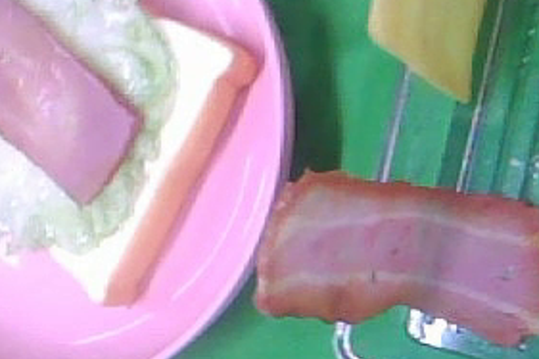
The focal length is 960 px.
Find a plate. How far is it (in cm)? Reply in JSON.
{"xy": [8, 333], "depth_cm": 37.8}
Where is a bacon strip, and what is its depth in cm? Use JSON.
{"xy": [353, 250], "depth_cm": 28.8}
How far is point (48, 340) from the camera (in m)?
0.37
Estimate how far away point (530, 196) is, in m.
0.33
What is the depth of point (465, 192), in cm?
33.6
